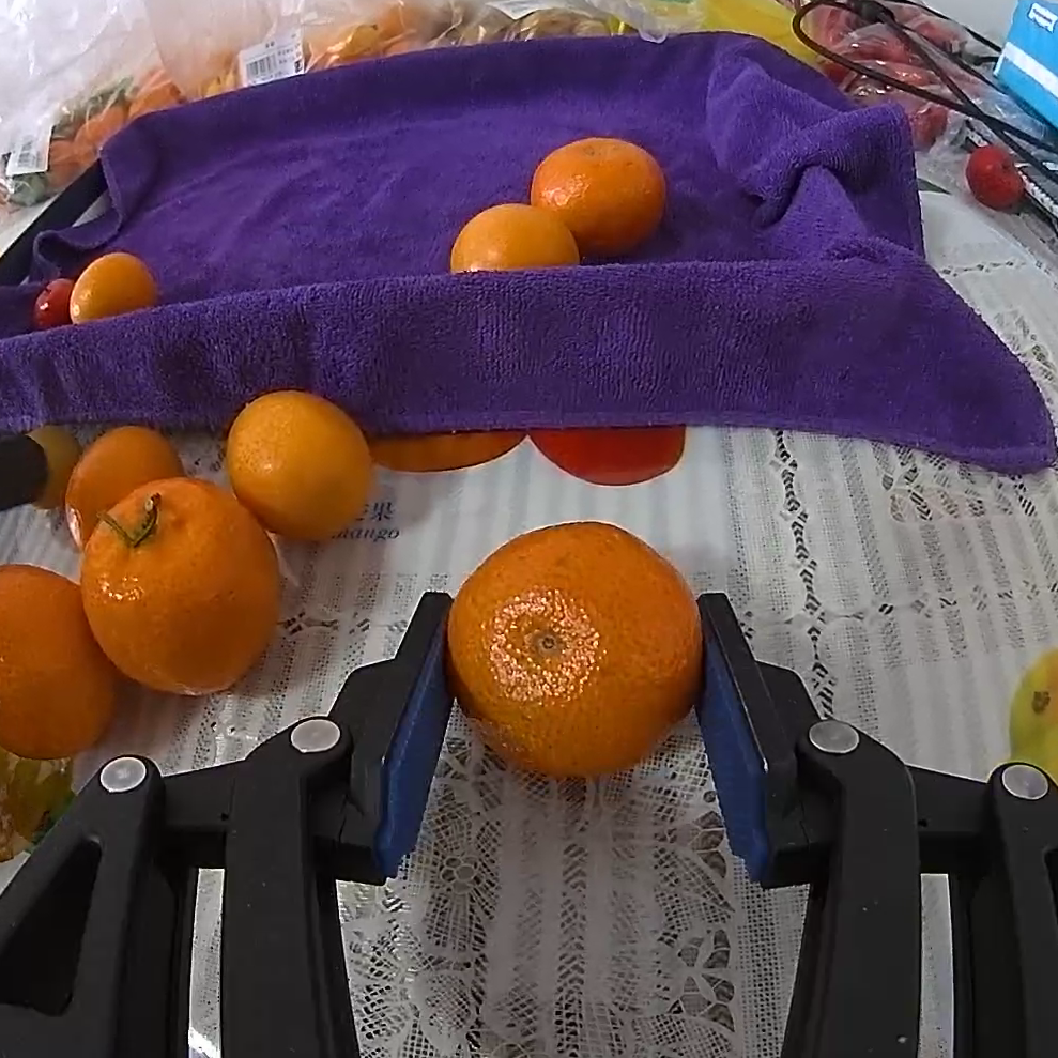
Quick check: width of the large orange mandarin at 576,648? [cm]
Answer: Just about 4.1cm.
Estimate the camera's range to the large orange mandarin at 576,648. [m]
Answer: Around 0.092m.
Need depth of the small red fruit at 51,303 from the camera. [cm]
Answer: 19.0cm.
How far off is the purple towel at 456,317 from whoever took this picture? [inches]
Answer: It's 5.7in away.
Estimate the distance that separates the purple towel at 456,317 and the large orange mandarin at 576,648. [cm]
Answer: Somewhere around 8.2cm.
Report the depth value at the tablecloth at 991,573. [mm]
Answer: Roughly 126mm.
